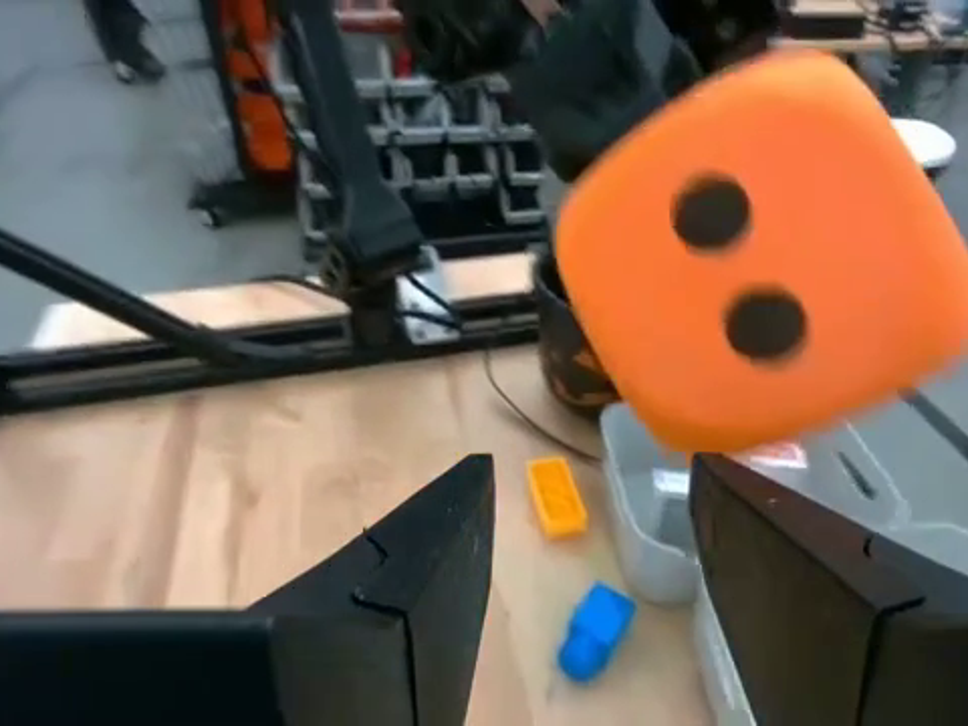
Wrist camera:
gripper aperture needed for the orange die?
About 7.9 cm across.

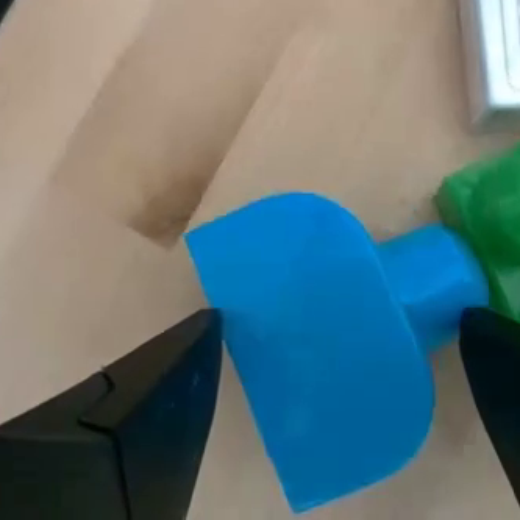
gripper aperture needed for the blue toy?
About 5.7 cm across.

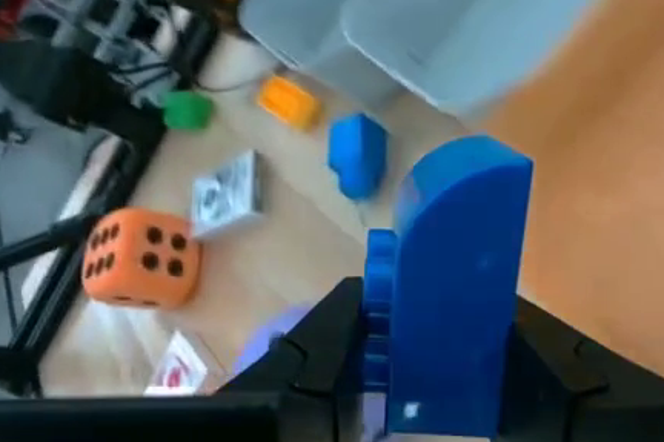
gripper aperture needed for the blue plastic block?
About 2.6 cm across.

